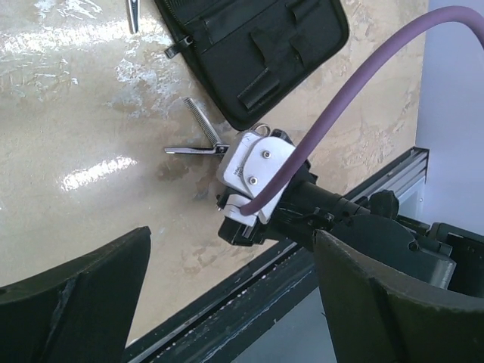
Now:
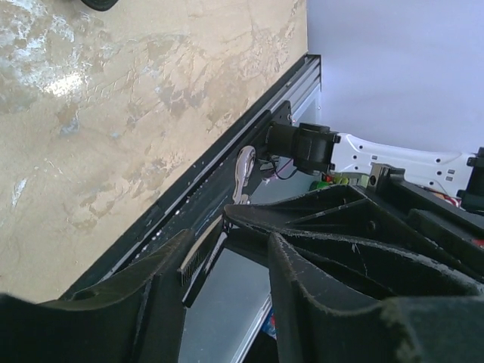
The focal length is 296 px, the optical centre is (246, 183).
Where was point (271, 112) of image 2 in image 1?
[368, 199]
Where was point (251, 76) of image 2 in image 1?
[353, 165]
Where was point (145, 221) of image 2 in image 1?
[235, 278]
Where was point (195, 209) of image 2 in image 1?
[279, 278]
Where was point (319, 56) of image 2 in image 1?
[427, 150]
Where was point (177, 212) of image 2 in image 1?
[263, 276]
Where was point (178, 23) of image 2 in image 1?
[298, 122]
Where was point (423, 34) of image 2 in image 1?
out of view
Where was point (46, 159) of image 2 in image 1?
[181, 215]
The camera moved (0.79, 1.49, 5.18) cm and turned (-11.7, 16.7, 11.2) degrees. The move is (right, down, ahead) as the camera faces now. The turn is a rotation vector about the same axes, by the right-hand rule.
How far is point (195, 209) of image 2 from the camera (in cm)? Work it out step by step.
Match in image 1: (279, 278)
Lens distortion: small
With the camera's turn undone = (279, 278) rotated by (11.7, -16.7, -11.2) degrees = (204, 215)
Disparity in x = 204 − 195 = 9 px, too small to triangulate
Estimated depth ≈ 46.2 cm
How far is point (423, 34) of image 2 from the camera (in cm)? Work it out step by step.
Match in image 1: out of view, so can't triangulate
Estimated depth ≈ 59.4 cm
